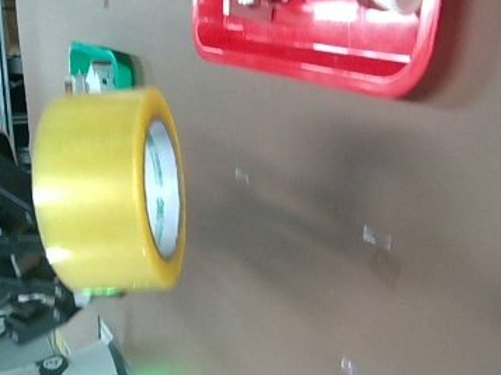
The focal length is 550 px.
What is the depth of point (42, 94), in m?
1.359
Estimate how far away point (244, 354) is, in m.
0.662
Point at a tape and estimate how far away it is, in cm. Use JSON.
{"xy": [107, 172], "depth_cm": 24.7}
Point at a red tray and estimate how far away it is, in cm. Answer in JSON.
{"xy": [323, 38], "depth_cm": 45.5}
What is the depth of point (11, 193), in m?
0.311
